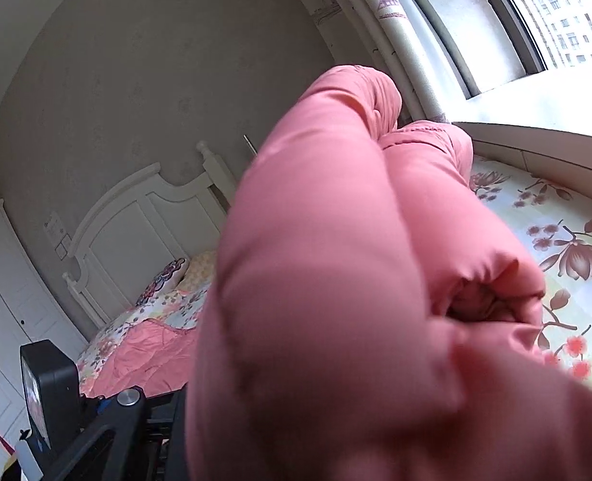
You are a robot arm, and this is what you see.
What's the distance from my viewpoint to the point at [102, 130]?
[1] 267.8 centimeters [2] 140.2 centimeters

2

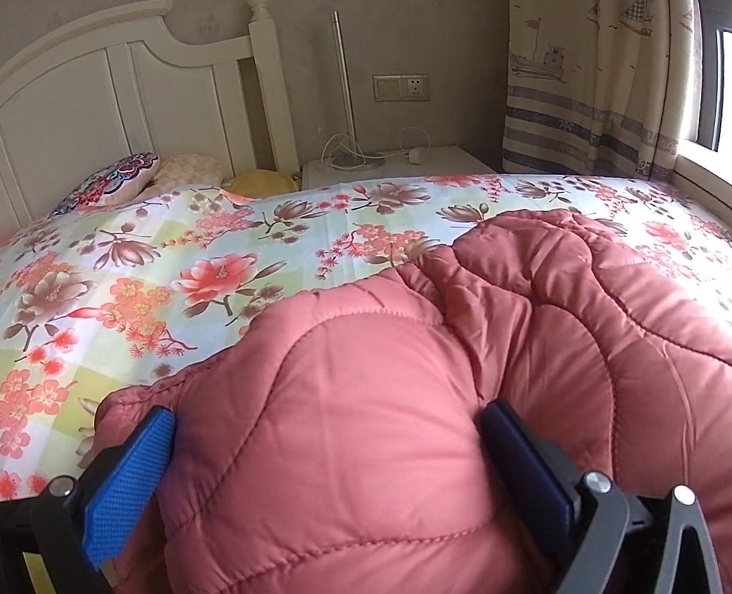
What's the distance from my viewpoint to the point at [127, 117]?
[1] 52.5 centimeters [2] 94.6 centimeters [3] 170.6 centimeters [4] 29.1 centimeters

2

